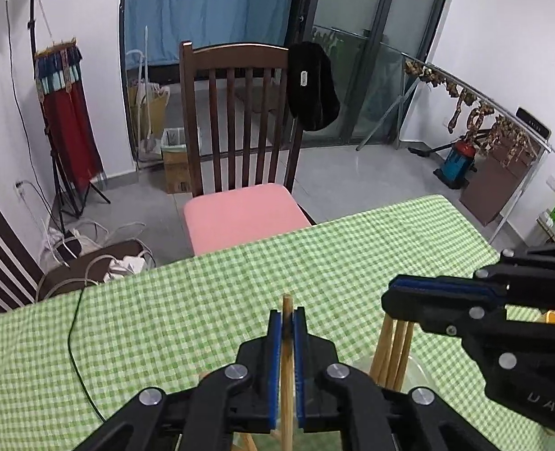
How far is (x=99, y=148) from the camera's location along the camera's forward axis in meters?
1.33

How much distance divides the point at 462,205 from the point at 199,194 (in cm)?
213.8

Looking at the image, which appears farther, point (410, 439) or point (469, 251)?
point (469, 251)

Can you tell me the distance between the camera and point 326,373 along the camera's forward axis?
0.08 metres

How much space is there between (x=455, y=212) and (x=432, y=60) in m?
2.17

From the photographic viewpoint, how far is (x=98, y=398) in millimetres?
236

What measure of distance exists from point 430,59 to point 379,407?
2.76m

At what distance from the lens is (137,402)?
0.201 ft

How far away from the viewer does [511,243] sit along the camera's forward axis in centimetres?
180.0

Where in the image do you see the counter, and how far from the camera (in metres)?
[198, 297], 0.363 metres

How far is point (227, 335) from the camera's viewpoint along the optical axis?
0.33 meters

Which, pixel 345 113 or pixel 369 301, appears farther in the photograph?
pixel 345 113

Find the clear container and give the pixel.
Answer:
[419, 373]

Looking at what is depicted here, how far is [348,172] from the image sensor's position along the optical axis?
6.687ft

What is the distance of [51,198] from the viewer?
1.21 m

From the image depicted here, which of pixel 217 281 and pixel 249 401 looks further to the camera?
pixel 217 281

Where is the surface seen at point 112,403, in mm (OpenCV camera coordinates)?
(-202, 208, 237)

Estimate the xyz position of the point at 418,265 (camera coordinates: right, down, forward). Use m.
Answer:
(0.259, 0.070, 0.458)

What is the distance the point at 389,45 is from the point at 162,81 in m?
2.08
